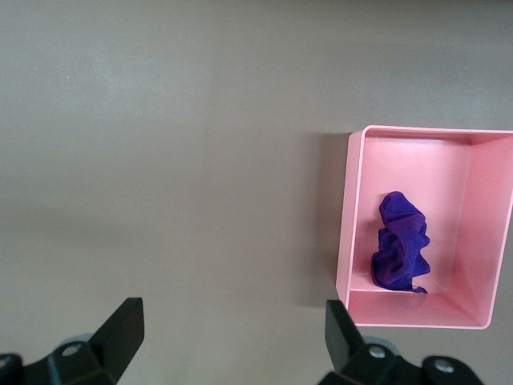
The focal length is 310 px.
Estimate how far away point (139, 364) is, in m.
0.639
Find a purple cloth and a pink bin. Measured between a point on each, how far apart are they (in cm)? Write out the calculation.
Purple cloth: pixel (397, 262), depth ≈ 51.2 cm
Pink bin: pixel (454, 172), depth ≈ 55.9 cm
Offset across the image ≈ 19.8 cm
Depth offset = 55.9 - 51.2 = 4.7 cm
Distance = √(offset across the image² + depth offset²) = √(19.8² + 4.7²) = 20.4 cm
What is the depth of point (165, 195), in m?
0.569
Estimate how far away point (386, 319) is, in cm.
51.8
